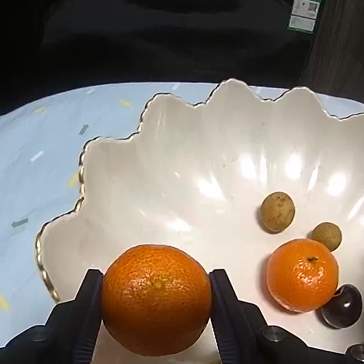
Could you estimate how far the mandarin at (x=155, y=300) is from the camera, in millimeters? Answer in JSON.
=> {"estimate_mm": 93}
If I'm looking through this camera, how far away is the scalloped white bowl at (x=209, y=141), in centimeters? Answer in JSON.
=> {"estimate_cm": 22}
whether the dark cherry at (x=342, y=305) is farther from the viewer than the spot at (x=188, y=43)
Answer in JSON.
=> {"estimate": false}
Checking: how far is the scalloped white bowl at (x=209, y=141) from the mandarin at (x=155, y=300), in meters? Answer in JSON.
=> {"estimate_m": 0.14}
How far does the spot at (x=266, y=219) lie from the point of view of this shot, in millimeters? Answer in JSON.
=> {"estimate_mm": 202}
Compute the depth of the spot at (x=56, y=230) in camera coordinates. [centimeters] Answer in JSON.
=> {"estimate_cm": 13}
